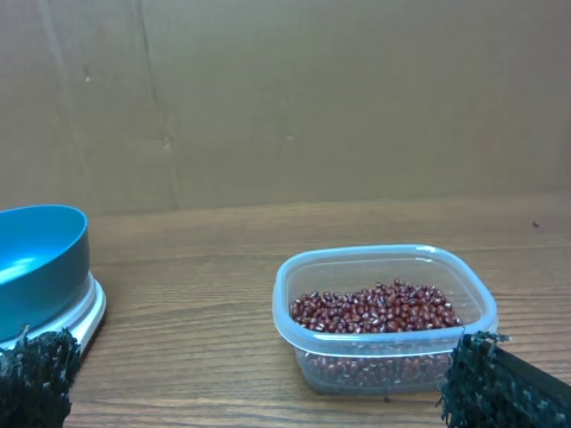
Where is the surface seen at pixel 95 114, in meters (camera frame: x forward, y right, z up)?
(0.574, -0.290, 0.152)

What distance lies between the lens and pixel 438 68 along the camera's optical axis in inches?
21.63

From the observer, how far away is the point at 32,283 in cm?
29.9

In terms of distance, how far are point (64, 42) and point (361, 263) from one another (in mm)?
509

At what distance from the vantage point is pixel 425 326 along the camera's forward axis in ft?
0.98

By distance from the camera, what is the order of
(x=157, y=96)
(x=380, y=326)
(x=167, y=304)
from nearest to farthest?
(x=380, y=326) → (x=167, y=304) → (x=157, y=96)

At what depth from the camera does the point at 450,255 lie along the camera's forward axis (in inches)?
13.15

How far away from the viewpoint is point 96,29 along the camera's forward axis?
1.711ft

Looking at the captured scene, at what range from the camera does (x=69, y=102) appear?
566 mm

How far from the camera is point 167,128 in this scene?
584mm

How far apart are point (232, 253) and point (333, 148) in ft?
0.76

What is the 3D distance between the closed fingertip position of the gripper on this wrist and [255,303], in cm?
32.1

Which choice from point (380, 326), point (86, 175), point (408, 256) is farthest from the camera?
point (86, 175)

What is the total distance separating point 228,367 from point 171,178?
1.219 feet

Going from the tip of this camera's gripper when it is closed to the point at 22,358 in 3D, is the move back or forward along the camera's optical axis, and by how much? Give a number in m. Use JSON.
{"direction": "back", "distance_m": 0.022}

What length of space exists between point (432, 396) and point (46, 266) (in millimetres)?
320

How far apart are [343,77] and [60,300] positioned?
0.45 metres

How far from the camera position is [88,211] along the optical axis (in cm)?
64.5

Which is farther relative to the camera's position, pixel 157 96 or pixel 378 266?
pixel 157 96

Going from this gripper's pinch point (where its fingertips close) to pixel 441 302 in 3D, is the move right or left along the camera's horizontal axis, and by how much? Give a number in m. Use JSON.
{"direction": "right", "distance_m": 0.134}

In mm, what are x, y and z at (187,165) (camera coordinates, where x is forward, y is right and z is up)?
(610, -157, 77)

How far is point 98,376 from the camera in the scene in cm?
32.9

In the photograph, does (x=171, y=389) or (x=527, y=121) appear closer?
(x=171, y=389)

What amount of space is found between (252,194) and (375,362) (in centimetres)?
40.9

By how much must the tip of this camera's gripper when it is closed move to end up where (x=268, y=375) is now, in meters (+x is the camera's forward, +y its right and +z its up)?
(0.228, -0.010, -0.100)

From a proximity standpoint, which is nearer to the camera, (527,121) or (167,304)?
(167,304)

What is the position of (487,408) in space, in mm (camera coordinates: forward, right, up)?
(85, 43, -42)
